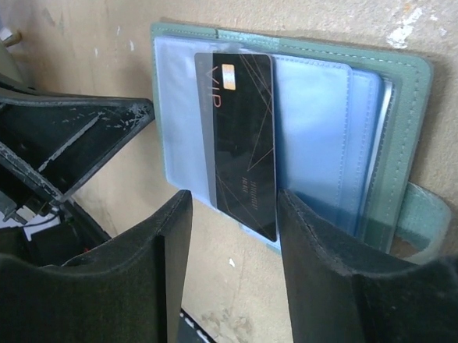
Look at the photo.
sideways alignment to the card holder at (x=314, y=125) = 0.030 m to the right
the credit card at (x=240, y=144) lateral offset = 0.003 m to the right
tool tip to the card holder at (x=314, y=125) along axis = 0.008 m
TCP to the credit card at (x=240, y=144) along tool axis = 0.022 m
